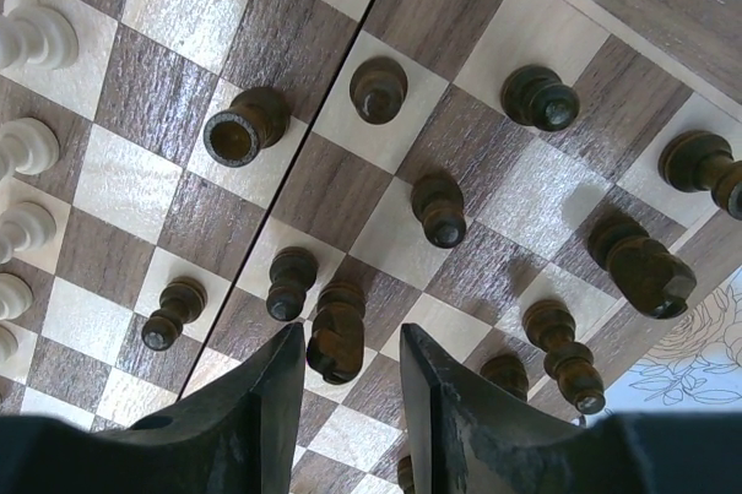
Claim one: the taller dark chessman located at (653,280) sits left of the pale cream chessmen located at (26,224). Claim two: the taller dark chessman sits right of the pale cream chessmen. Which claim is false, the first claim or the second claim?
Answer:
the first claim
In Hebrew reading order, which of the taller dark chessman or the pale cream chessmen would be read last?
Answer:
the pale cream chessmen
